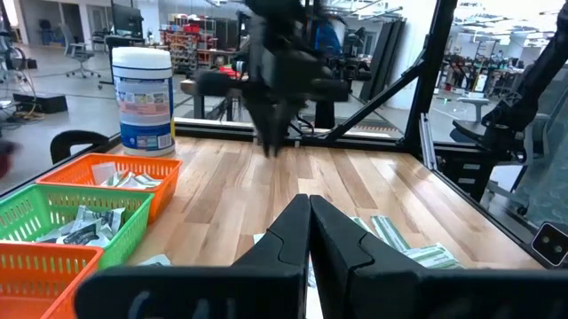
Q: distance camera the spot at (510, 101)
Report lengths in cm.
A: 68 cm
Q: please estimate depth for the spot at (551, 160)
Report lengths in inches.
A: 67 in
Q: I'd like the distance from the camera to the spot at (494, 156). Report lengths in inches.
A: 28 in
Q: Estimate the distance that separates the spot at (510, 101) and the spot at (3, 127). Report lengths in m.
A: 4.19 m
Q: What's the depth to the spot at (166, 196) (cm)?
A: 44 cm
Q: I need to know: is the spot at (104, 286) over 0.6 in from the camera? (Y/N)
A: Y
